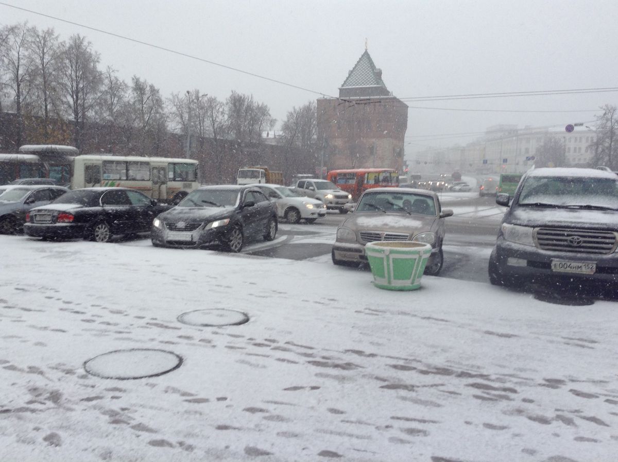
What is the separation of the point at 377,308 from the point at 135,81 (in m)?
50.5

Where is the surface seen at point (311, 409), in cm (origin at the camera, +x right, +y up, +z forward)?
(2, -116, 337)

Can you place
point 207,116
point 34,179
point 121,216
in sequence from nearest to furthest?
point 121,216 → point 34,179 → point 207,116

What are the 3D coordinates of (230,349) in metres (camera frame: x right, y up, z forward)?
(-0.68, -1.02, 4.46)

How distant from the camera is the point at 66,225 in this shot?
11688 mm

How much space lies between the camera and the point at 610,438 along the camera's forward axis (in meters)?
3.03

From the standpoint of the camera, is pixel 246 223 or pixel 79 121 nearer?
pixel 246 223

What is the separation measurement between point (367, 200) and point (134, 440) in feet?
24.5

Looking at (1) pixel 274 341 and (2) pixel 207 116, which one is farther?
(2) pixel 207 116

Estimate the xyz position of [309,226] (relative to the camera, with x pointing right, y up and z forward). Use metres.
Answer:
(0.01, 0.18, 18.95)

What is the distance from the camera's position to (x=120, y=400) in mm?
3441

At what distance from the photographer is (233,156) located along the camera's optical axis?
209 feet

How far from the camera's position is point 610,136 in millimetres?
55156

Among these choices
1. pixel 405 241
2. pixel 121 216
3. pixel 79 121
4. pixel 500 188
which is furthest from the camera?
pixel 500 188

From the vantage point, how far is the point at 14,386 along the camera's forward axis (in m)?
3.64

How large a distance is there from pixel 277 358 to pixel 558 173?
6.39 m

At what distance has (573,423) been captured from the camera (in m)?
3.22

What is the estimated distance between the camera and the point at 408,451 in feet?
9.42

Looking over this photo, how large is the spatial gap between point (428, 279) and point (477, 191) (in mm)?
74578

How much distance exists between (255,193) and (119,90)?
39491mm

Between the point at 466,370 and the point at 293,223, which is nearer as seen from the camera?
the point at 466,370

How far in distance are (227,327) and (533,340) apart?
116 inches

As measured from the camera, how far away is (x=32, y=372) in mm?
3887
